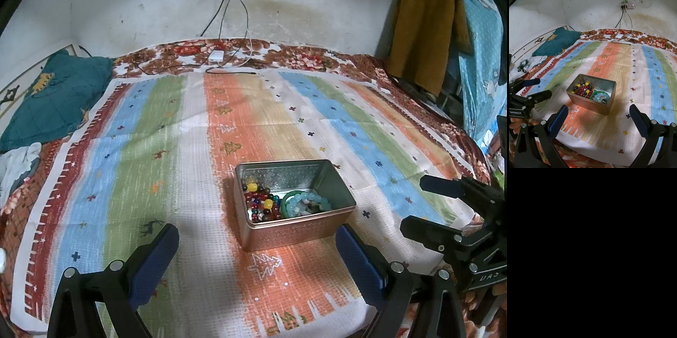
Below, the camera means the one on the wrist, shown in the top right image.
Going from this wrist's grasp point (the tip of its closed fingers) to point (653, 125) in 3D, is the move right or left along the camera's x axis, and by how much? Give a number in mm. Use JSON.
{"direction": "right", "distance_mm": 47}

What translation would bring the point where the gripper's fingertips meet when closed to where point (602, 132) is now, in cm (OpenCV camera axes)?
(1.2, 9.5, 6.1)

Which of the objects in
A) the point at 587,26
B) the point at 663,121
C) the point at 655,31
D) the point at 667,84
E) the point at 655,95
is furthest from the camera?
the point at 587,26

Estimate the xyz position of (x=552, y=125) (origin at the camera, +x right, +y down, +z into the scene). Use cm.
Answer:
(-4.3, 4.2, 6.7)

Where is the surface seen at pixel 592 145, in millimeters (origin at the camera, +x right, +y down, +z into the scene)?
(-4, 159, 160)

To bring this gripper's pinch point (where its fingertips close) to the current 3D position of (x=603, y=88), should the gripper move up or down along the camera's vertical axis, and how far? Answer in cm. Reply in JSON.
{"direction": "up", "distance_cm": 2.2}

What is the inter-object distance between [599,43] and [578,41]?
1.049ft

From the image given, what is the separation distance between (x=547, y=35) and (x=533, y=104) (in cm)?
110.5

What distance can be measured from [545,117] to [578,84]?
18.1 cm

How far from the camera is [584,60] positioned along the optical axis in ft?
1.595

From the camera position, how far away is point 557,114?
8.3 centimetres

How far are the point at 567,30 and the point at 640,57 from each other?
1.014 meters

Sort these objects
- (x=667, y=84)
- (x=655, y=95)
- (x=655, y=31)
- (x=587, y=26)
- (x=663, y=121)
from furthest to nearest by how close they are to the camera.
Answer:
(x=587, y=26), (x=655, y=31), (x=667, y=84), (x=655, y=95), (x=663, y=121)

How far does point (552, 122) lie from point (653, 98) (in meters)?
0.318

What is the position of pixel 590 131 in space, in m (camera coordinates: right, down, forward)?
(-0.008, 0.132, 0.194)

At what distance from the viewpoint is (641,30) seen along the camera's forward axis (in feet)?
2.343

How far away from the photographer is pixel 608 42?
685 millimetres

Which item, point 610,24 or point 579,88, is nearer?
point 579,88

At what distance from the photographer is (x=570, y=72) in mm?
430

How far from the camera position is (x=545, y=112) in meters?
0.248

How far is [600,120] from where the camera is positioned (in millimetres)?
223

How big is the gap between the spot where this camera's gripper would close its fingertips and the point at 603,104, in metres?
0.071

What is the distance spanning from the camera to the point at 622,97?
26.6cm

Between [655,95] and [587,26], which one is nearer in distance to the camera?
[655,95]

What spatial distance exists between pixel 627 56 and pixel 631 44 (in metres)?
0.293

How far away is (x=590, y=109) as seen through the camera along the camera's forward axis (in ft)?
0.814
